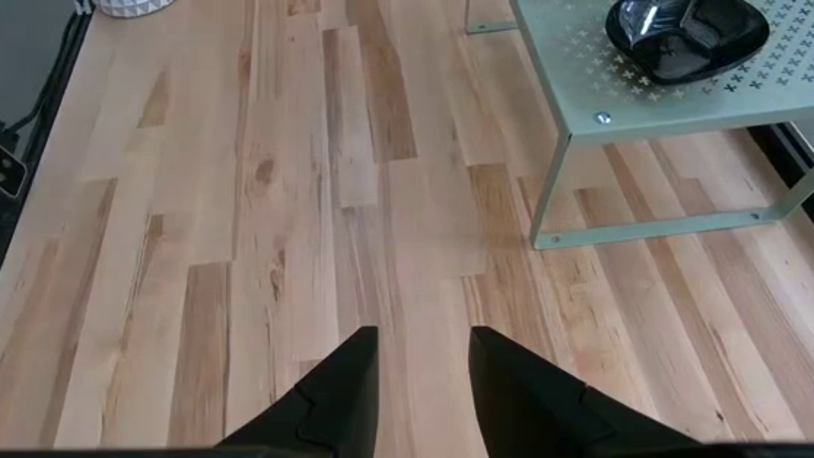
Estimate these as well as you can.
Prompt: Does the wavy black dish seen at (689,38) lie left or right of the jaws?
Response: right

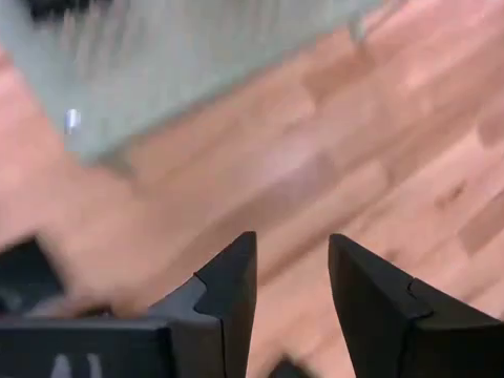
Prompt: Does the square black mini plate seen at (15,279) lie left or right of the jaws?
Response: left

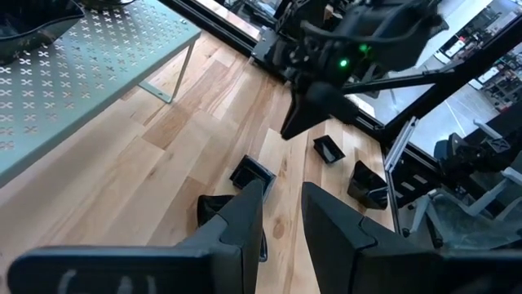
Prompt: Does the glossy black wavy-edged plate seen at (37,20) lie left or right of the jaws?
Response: left

